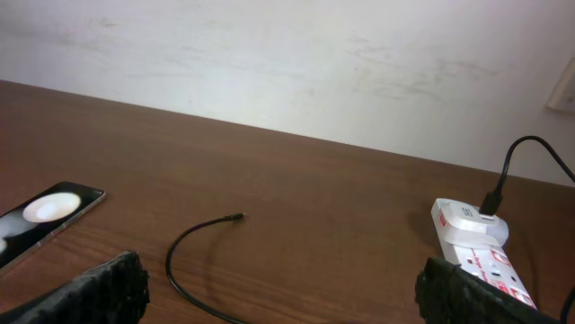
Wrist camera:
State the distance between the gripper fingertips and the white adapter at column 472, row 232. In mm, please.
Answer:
316
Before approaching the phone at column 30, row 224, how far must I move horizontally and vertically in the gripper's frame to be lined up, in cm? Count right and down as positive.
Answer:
-28.5, 12.7
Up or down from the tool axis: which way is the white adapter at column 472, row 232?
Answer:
down
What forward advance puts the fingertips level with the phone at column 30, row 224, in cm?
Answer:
19.0
